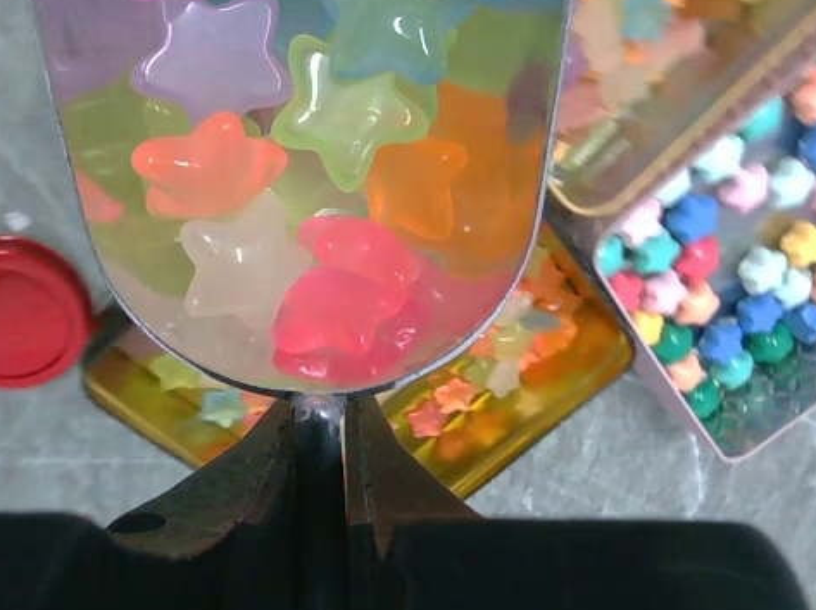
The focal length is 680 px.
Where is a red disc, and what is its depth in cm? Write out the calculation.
Location: (4, 309)
Endpoints: (6, 236), (6, 386)
Apparent size = 386 - 236 = 150 px
Physical size ~ 6.2 cm
Depth = focal length * physical size / apparent size = 680 * 6.2 / 150 = 28.1 cm
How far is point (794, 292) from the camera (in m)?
0.349
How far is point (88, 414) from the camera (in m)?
0.308
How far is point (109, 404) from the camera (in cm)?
24.7
